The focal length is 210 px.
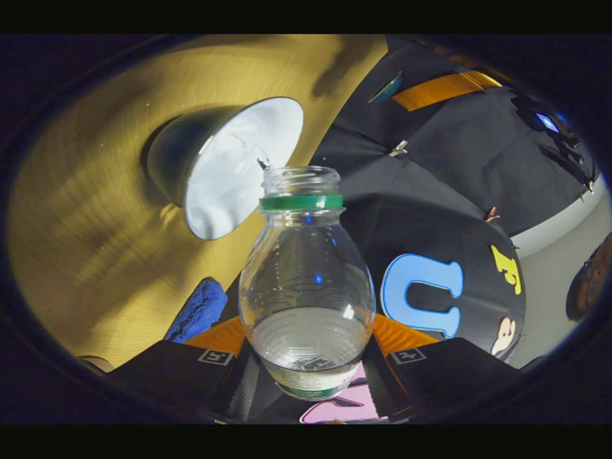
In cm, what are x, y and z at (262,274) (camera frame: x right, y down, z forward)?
(-1.9, 2.1, 8.6)

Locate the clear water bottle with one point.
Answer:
(307, 281)

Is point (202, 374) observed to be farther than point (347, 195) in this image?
No

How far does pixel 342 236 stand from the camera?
9.1 centimetres

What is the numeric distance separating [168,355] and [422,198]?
775 millimetres

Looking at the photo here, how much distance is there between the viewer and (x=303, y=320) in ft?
0.263

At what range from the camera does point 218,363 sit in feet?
0.209

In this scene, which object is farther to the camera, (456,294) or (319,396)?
(456,294)

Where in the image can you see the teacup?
[225,166]

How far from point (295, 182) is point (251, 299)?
0.061 metres

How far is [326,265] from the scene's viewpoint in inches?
3.31

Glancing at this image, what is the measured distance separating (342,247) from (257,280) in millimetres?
40

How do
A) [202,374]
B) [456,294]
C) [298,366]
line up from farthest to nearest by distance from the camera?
[456,294]
[298,366]
[202,374]

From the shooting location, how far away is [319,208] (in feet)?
0.274

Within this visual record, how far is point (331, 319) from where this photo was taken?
81mm

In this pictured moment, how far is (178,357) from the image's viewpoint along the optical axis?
6.1 centimetres

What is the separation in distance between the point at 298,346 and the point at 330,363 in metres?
0.020

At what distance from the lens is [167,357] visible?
0.059 m

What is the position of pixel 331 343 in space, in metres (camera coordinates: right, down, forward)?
(0.012, 0.058, 0.081)
